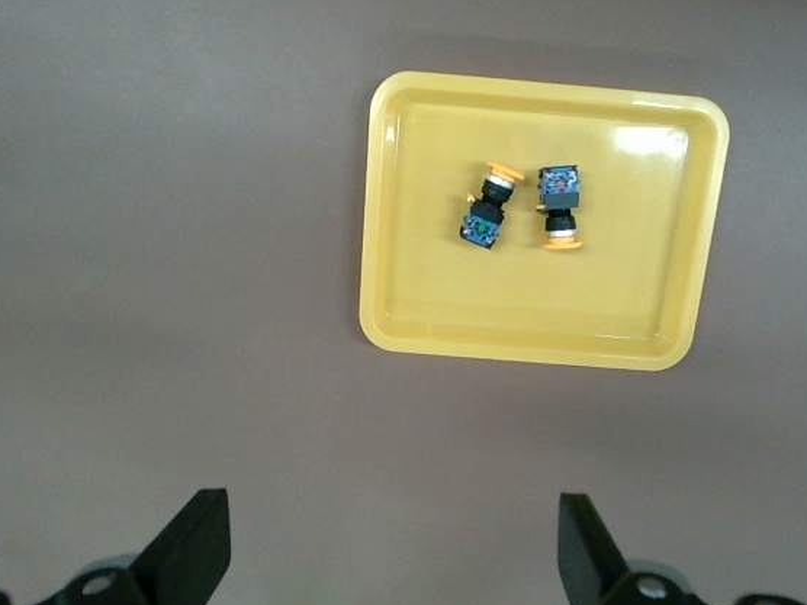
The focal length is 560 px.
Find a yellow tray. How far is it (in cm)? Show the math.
Location: (614, 302)
Endpoints: (365, 208), (710, 235)
Apparent size = √((710 - 365)² + (235 - 208)²) = 346 px
Physical size ≈ 33.1 cm
Distance from the camera = focal length × physical size / apparent size = 560 × 33.1 / 346 = 53.6 cm
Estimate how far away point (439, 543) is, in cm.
63.5
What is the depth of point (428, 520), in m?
0.629
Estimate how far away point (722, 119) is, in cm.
51.3
